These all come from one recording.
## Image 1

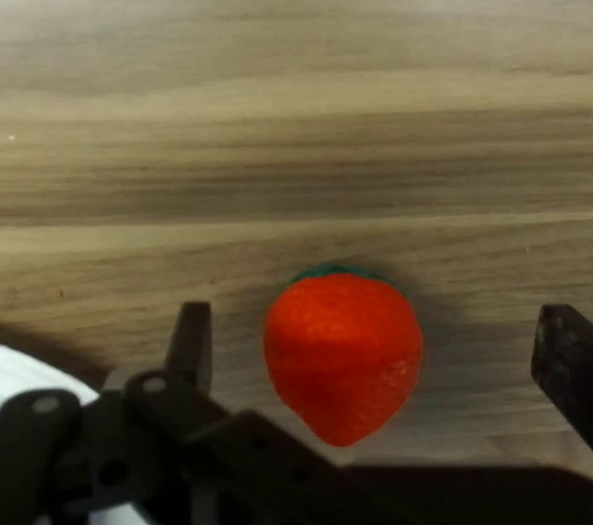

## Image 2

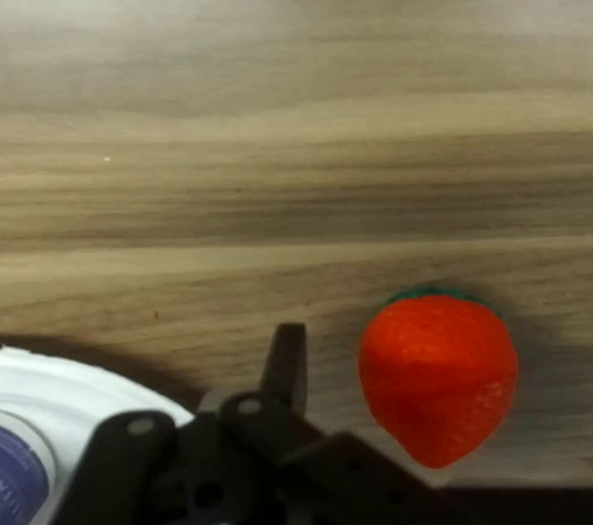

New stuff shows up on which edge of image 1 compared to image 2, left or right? right
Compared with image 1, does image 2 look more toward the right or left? left
